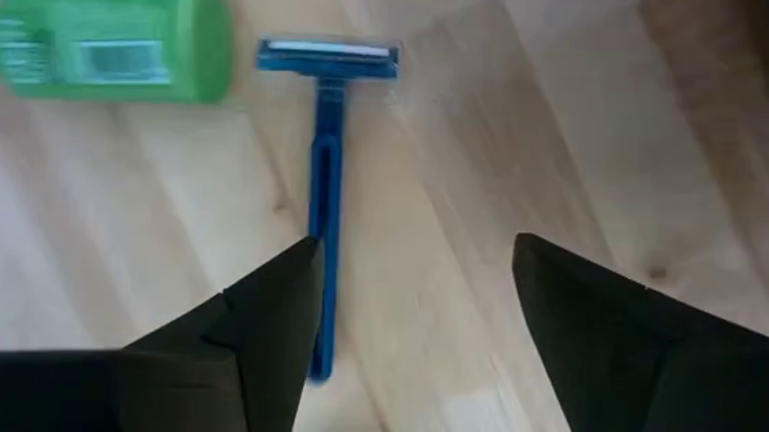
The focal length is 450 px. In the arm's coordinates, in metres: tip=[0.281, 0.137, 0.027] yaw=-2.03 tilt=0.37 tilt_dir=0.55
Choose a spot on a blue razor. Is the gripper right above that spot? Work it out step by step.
Blue razor: at (317, 200)
Spot straight below the gripper: (452, 224)
Error right in the picture ≈ -0.042 m
Error up in the picture ≈ 0.007 m
Picture right, in the arm's axes = (cos(yaw), sin(yaw)) = (cos(-2.03), sin(-2.03)) = (-0.443, -0.896)
Picture up, in the arm's axes = (-sin(yaw), cos(yaw)) = (0.896, -0.443)
Move = error right × picture right + error up × picture up = -0.042 × (-0.443, -0.896) + 0.007 × (0.896, -0.443) = (0.025, 0.035) m
New position = tip + move = (0.281, 0.137) + (0.025, 0.035) = (0.306, 0.172) m
Length of the move = √(0.025² + 0.035²) = 0.043 m
Lined up (within 0.02 m)? 0.043 ≥ 0.02, so no
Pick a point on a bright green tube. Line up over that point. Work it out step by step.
Bright green tube: at (92, 22)
Spot straight below the gripper: (452, 224)
Error right in the picture ≈ -0.107 m
Error up in the picture ≈ 0.062 m
Picture right, in the arm's axes = (cos(yaw), sin(yaw)) = (cos(-2.03), sin(-2.03)) = (-0.443, -0.896)
Picture up, in the arm's axes = (-sin(yaw), cos(yaw)) = (0.896, -0.443)
Move = error right × picture right + error up × picture up = -0.107 × (-0.443, -0.896) + 0.062 × (0.896, -0.443) = (0.103, 0.068) m
New position = tip + move = (0.281, 0.137) + (0.103, 0.068) = (0.384, 0.205) m
Length of the move = √(0.103² + 0.068²) = 0.123 m
Lined up before moving (within 0.02 m)? 0.123 ≥ 0.02, so no
